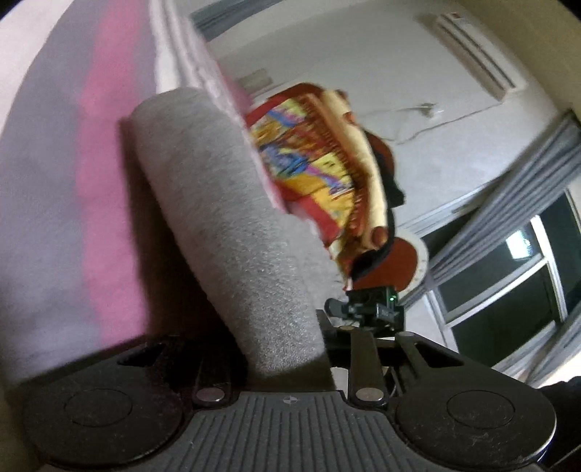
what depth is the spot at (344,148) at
about 92.7 cm

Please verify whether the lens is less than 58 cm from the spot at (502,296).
nope

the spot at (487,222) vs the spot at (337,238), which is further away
the spot at (487,222)

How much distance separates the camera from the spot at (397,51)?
about 154.3 cm

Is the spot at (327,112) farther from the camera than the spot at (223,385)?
yep

